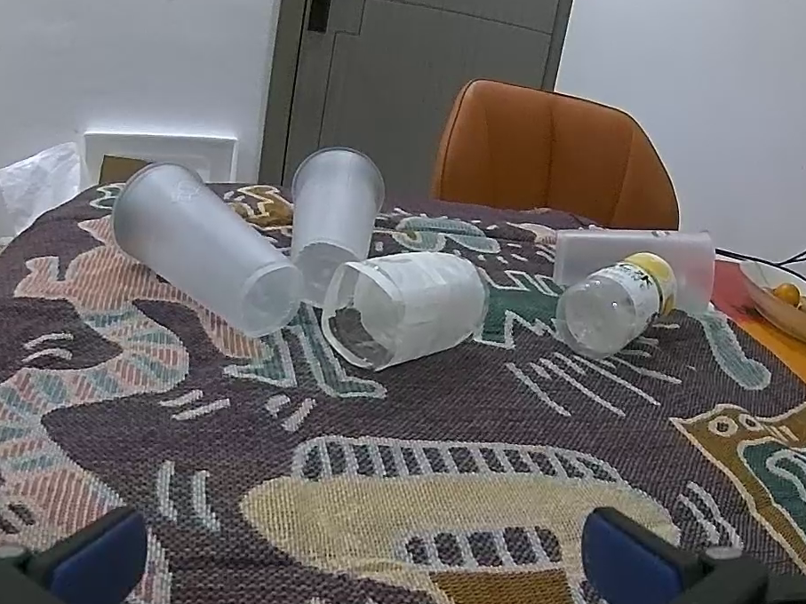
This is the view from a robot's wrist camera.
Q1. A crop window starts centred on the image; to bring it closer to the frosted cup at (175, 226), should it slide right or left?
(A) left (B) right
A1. A

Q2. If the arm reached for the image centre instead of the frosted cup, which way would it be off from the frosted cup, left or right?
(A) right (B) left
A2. A

